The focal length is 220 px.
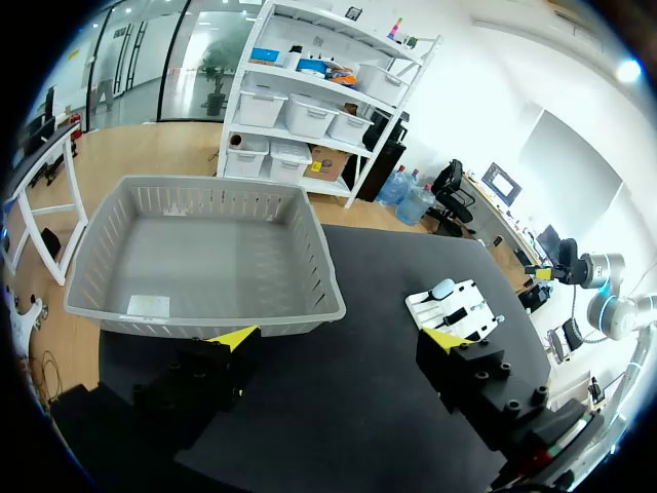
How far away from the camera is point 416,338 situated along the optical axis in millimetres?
338

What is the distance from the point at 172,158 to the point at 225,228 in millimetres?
2030

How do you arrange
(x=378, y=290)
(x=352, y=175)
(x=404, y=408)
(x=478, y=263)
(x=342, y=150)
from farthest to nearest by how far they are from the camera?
(x=352, y=175) → (x=342, y=150) → (x=478, y=263) → (x=378, y=290) → (x=404, y=408)

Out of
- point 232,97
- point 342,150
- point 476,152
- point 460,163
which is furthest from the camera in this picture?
point 476,152

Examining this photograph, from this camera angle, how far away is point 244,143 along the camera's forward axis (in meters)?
1.352

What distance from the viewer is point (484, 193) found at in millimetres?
2195

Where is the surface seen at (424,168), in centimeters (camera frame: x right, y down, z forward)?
(106.8, -102.0, 241.5)

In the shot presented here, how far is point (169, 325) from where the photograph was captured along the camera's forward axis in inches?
6.02

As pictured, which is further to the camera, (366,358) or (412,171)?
(412,171)

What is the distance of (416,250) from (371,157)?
1358 millimetres

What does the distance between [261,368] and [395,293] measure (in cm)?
27.5

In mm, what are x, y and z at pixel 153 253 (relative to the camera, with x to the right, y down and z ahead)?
(-283, 4, 240)

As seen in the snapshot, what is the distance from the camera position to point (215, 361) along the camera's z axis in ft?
0.207

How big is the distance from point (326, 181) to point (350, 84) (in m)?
0.891

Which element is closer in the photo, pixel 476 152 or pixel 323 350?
pixel 323 350

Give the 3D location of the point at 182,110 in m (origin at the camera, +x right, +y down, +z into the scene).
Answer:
(-2.197, -1.969, 1.943)

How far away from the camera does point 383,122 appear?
5.195ft

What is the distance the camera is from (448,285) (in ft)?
1.253

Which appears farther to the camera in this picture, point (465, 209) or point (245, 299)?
point (465, 209)

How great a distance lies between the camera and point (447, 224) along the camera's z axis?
211.5 centimetres

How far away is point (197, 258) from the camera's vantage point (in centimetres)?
28.0

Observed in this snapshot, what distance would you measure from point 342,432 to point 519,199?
3.164 metres

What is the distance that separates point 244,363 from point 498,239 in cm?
181.5
